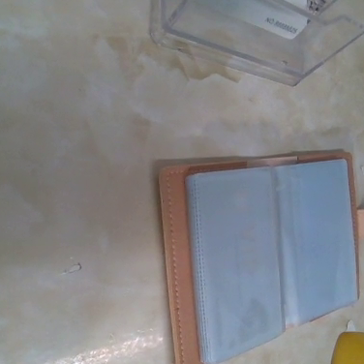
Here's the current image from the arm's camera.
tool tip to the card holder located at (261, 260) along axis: 0.105 m.
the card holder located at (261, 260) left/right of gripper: Right.
